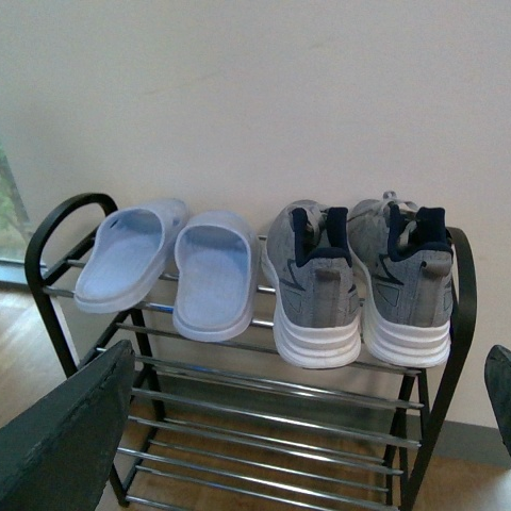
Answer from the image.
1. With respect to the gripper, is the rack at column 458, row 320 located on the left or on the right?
Right.
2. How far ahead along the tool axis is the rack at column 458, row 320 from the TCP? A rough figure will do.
8 inches.
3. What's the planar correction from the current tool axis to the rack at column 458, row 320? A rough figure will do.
6 inches right, 6 inches down.
